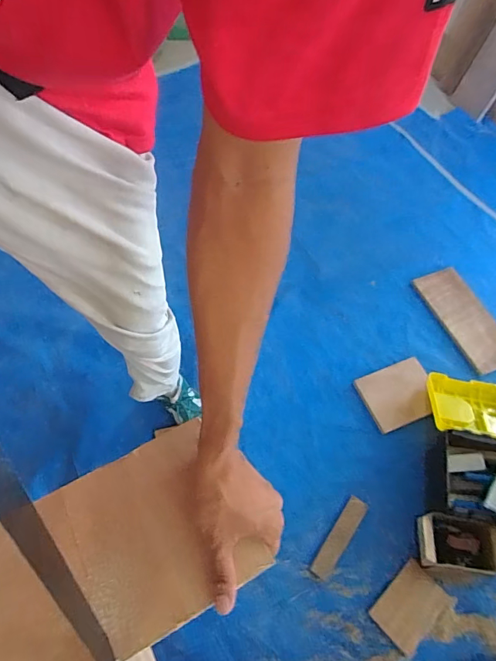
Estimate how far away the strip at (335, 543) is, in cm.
107.0
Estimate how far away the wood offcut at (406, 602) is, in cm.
98.9
